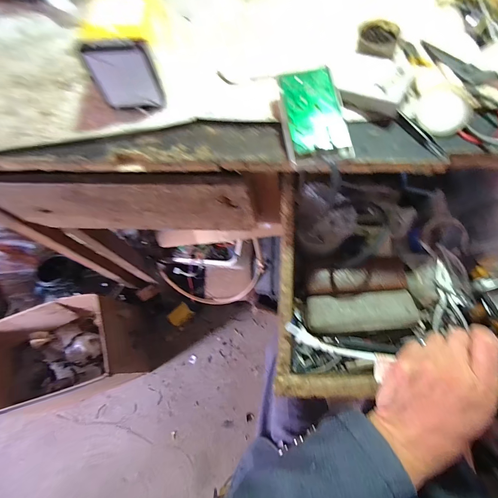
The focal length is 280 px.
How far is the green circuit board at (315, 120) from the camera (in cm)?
29.7
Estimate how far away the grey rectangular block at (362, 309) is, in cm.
39.2
